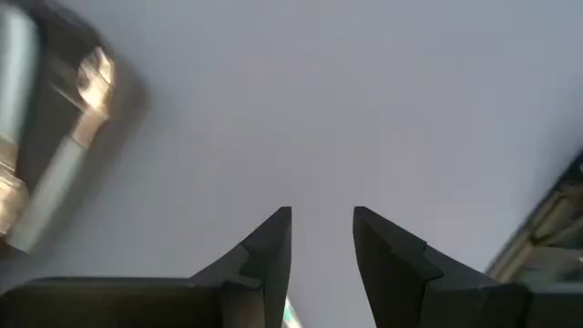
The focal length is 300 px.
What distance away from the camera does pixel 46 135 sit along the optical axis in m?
0.213

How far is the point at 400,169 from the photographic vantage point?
26.5 cm

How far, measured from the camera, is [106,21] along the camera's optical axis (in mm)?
217

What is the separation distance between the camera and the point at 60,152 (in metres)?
0.216

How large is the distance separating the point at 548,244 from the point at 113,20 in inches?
17.21

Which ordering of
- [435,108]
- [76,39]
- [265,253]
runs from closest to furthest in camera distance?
[265,253], [76,39], [435,108]

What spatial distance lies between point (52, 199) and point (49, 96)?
76 millimetres

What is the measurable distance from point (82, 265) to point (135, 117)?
4.95 inches

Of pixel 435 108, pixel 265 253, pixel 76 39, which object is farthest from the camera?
pixel 435 108

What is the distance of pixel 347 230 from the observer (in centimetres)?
26.3

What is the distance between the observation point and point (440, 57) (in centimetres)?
26.1

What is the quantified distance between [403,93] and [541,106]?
5.72 inches

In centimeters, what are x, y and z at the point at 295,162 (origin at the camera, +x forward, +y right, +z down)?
(25.0, 0.1, -0.4)

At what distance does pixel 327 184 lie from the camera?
0.256 metres

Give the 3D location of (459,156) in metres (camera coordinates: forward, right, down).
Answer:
(0.273, 0.154, -0.010)

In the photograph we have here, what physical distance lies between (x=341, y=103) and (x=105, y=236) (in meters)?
0.220

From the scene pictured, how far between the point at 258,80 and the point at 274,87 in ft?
0.046

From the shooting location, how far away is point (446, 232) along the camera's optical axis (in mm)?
278

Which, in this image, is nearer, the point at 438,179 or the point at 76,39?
the point at 76,39

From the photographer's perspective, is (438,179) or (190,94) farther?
(438,179)

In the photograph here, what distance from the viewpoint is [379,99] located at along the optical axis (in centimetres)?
25.5

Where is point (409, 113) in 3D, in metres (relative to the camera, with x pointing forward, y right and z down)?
(0.261, 0.102, -0.048)

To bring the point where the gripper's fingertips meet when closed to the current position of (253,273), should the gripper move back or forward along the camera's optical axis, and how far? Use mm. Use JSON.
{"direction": "back", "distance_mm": 50}

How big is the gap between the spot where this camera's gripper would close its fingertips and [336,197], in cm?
15.1

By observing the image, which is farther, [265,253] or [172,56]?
[172,56]

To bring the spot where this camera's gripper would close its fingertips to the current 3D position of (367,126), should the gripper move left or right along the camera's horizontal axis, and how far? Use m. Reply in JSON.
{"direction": "right", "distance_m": 0.054}

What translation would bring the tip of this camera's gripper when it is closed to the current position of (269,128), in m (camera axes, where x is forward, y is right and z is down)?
(0.134, -0.031, -0.050)
